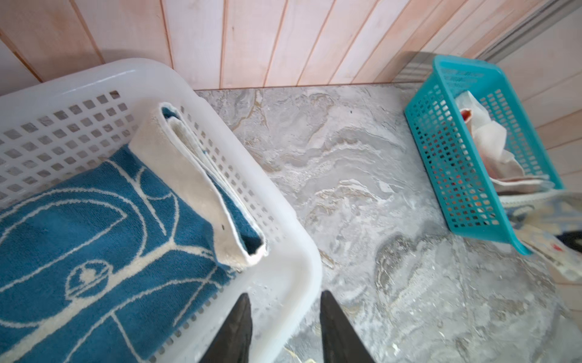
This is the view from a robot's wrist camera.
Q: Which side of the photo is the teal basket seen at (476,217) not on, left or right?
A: left
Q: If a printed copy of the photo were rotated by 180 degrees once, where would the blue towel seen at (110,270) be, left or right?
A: right
